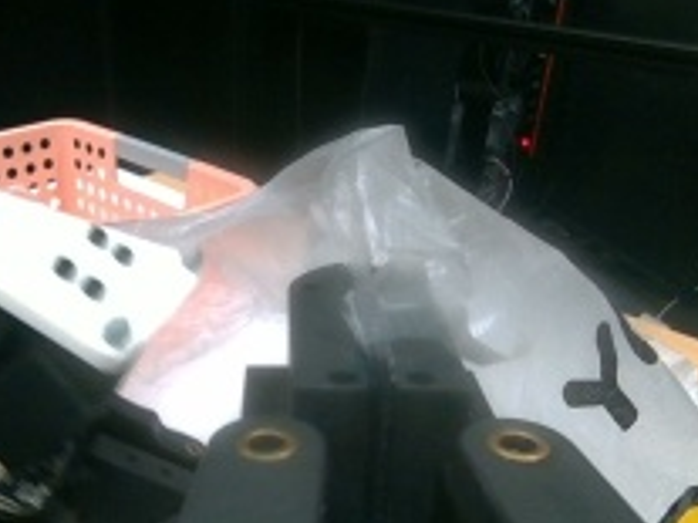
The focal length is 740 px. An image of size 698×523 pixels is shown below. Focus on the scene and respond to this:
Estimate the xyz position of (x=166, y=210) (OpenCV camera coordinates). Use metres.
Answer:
(-0.124, -0.034, 0.493)

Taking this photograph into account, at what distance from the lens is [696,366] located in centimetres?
46.4

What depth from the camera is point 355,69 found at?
63.43 inches

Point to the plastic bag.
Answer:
(372, 197)

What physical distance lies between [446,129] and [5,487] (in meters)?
1.824

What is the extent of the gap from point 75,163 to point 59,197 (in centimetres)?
3.3

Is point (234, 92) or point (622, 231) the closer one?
point (234, 92)

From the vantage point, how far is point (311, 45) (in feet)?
5.043

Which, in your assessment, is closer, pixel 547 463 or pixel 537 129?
pixel 547 463

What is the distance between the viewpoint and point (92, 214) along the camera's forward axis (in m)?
0.545

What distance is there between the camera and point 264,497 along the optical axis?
0.062m

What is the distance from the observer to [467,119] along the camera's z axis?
199.6 cm

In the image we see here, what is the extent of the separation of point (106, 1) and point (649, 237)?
51.48 inches

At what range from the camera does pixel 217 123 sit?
1.536 meters

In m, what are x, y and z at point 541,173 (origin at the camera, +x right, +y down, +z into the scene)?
(0.504, -0.229, 2.005)

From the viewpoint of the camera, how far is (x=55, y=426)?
14.8 cm

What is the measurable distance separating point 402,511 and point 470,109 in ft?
6.527

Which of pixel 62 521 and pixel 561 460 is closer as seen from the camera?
pixel 561 460
